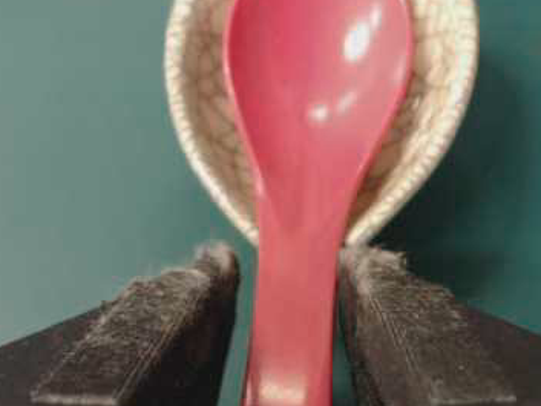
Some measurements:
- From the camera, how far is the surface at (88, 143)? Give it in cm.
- 22.2 centimetres.
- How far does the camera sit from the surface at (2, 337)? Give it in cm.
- 19.5 centimetres.
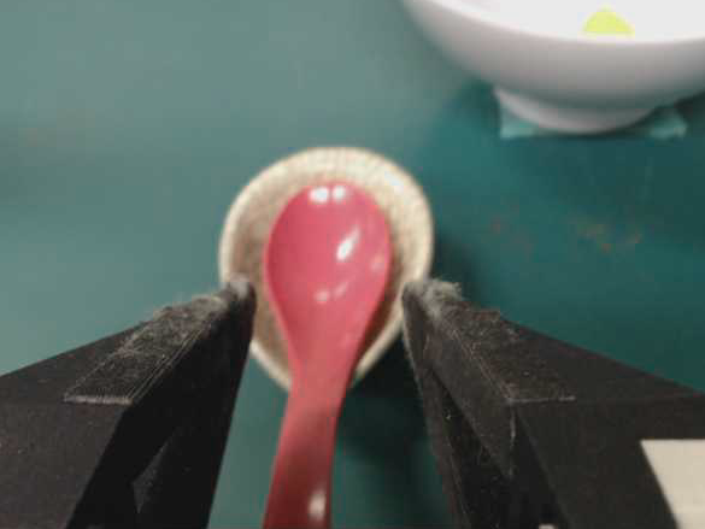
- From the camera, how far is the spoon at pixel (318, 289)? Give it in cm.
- 23.4 centimetres.
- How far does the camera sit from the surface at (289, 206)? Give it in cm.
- 24.9 centimetres.
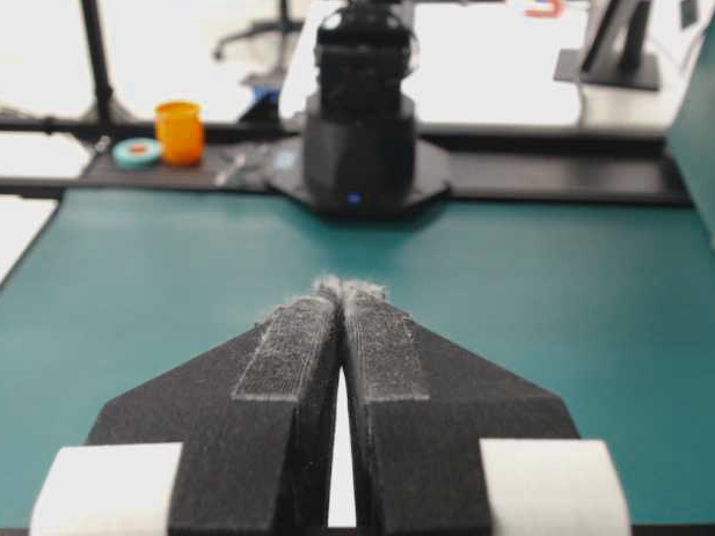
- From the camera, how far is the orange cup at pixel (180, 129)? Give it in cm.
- 79.1 centimetres.
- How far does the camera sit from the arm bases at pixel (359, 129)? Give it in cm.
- 69.1 centimetres.
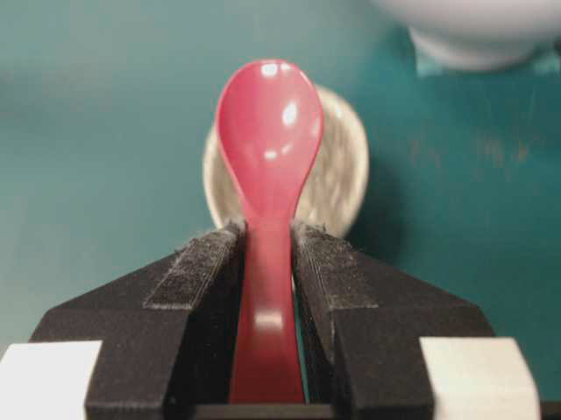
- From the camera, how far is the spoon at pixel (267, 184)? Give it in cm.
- 17.0 centimetres.
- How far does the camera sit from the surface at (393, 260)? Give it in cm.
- 21.8 centimetres.
